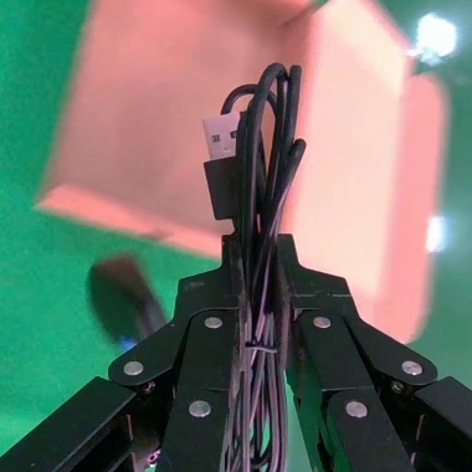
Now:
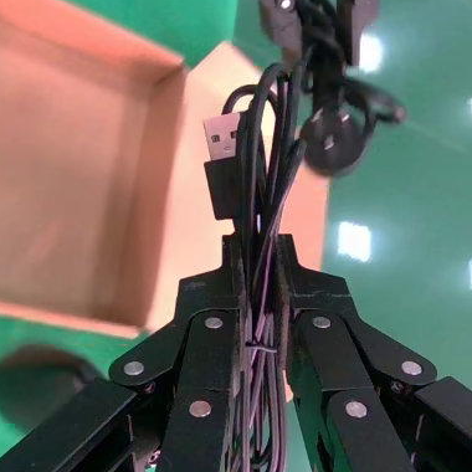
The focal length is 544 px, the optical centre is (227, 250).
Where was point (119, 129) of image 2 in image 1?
[239, 68]
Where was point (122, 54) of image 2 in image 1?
out of view
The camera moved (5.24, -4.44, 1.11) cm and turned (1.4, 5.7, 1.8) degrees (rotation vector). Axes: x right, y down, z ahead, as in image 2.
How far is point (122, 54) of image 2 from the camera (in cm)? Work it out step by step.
Same point in image 1: out of view, so can't triangulate
Estimated depth ≈ 45.9 cm
